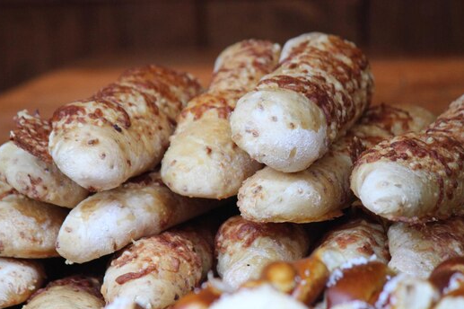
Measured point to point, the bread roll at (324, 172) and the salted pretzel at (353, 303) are 25.4 centimeters apart.
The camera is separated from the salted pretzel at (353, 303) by 73.3 centimeters.
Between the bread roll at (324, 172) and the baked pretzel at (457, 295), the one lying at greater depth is the bread roll.
